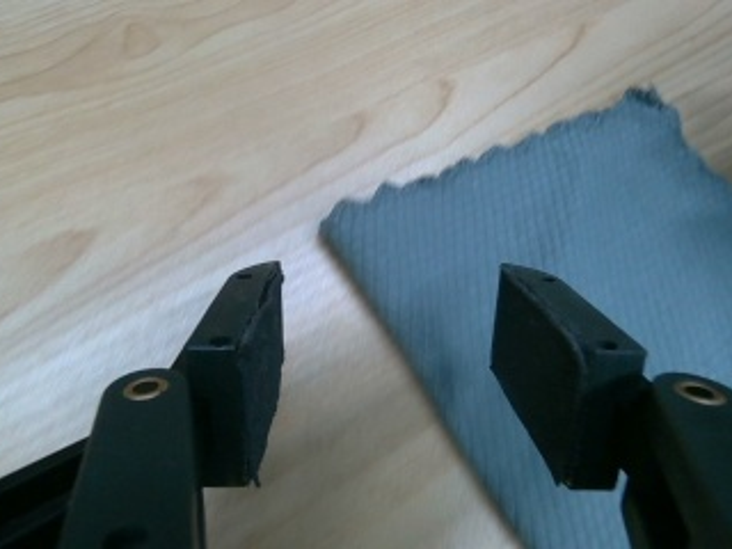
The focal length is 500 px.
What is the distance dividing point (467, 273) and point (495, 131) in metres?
0.055

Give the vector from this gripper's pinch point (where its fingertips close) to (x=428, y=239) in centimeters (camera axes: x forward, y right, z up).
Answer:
(2.2, 1.3, 1.7)

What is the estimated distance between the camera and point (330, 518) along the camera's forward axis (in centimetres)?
10.5

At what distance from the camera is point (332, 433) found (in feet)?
0.367

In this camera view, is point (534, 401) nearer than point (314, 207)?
Yes

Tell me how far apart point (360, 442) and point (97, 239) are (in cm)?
8.2

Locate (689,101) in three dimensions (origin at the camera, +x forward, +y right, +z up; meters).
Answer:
(0.177, 0.112, 0.060)

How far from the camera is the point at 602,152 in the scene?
160 millimetres

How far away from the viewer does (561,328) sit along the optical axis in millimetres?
75

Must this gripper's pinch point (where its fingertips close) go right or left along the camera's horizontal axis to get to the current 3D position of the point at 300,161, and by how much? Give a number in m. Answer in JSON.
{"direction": "left", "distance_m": 0.023}

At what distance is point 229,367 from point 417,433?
0.064 meters

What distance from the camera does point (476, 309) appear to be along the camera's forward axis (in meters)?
0.130

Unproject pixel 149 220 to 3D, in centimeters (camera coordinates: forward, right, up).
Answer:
(12.6, -5.6, 1.4)

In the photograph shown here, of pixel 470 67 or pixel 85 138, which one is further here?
pixel 470 67

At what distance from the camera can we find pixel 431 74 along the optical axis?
164 mm

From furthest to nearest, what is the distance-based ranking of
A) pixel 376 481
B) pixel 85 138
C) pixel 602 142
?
pixel 602 142, pixel 85 138, pixel 376 481

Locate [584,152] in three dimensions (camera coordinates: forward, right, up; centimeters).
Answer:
(15.9, 6.8, 3.8)

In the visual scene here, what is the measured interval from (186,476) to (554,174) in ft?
0.452

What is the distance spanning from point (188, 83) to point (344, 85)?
47mm

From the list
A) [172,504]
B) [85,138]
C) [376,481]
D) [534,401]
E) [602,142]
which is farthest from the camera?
[602,142]

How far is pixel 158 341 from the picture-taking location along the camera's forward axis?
0.374 feet

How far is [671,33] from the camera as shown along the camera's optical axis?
19.2 centimetres

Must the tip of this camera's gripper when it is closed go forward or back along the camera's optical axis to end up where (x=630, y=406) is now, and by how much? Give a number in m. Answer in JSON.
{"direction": "back", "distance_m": 0.045}

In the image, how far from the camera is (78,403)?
0.347ft

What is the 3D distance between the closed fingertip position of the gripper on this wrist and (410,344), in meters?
0.015

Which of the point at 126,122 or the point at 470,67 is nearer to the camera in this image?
the point at 126,122

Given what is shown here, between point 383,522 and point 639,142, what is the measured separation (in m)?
0.141
